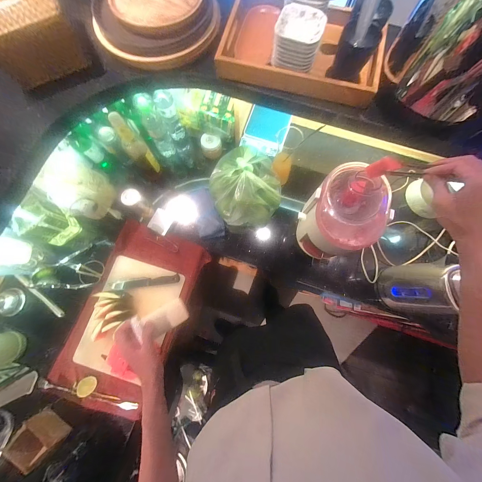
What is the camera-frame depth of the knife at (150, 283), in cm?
68.4
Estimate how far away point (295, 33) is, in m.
0.398
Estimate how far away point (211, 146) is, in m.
0.744
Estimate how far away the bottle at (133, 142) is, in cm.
65.6
